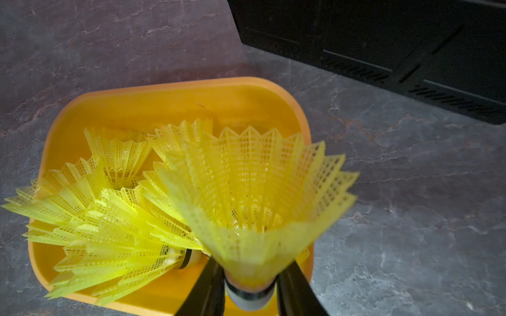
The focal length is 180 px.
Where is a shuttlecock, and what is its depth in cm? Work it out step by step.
Position in the image: (122, 148)
Edge pixels: (102, 161), (142, 134)
Span in the image = √((142 - 102)² + (161 - 134)²) = 48 px
Physical span ≈ 5.0 cm
Distance = focal length · physical span / span in the image = 180 · 5.0 / 48 = 18.8 cm
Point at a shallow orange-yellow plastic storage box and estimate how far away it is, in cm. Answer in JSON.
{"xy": [241, 102], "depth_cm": 15.6}
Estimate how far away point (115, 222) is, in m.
0.130
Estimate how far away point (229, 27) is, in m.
0.223
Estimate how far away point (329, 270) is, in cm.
16.3
